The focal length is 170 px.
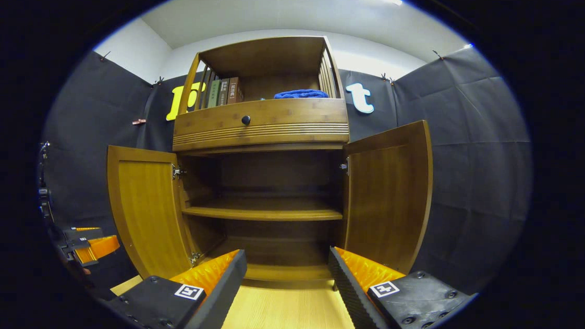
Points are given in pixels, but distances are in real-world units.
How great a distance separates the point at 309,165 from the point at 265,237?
1.649 ft

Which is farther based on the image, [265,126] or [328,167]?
[328,167]

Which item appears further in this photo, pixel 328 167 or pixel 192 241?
pixel 328 167

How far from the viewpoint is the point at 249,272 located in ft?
1.741

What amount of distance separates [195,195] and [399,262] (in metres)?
0.685

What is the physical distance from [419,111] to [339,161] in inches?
36.13

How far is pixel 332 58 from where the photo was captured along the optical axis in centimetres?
48.9

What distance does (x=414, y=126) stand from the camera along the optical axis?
0.189 metres

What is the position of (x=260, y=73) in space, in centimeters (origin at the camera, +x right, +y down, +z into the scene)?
(-16.7, -58.4, 79.6)

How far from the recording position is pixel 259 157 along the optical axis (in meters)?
0.816

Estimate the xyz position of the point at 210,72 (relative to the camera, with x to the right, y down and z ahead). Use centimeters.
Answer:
(-40.4, -54.4, 66.0)

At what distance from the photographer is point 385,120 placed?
1.091 meters

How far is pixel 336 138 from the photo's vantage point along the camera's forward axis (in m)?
0.443

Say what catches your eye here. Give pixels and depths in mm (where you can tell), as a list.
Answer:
- wooden floor [283, 318]
- blue cloth [300, 94]: 544 mm
- wooden shoe cabinet [263, 128]: 448 mm

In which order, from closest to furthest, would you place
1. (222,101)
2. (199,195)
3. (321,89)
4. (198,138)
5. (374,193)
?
(374,193)
(198,138)
(199,195)
(222,101)
(321,89)

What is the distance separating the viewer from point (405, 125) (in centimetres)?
20.8

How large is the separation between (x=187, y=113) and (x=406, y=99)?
1395 mm

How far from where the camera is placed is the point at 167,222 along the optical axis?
0.382 m
